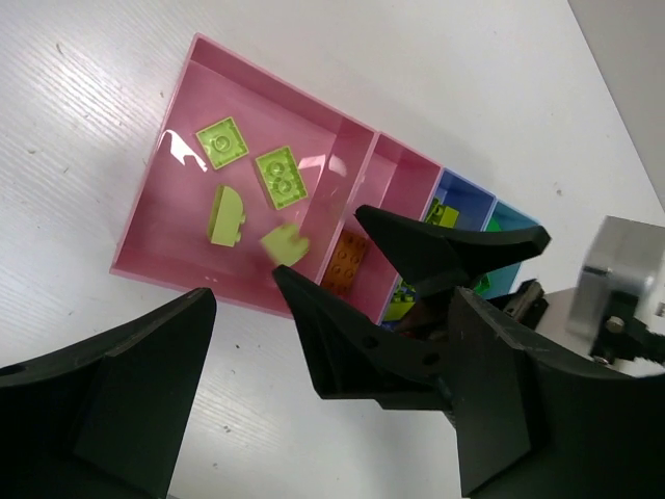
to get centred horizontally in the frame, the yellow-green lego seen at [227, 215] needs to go right.
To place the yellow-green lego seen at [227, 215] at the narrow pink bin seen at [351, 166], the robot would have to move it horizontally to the right in the image.
